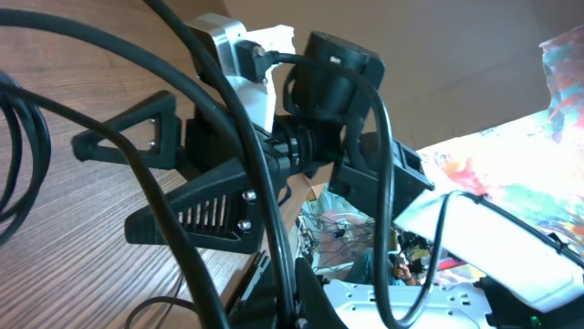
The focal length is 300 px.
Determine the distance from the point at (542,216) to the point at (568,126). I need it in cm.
62.7
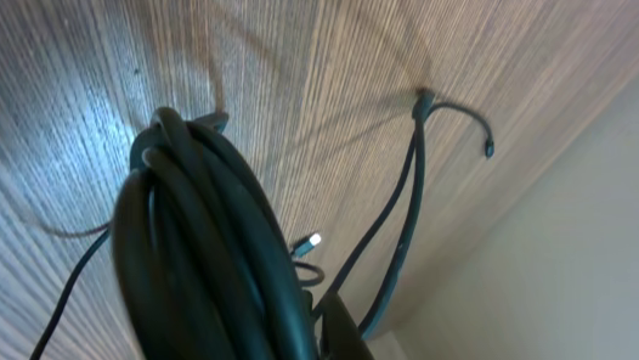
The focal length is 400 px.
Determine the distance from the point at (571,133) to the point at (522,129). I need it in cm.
12.0
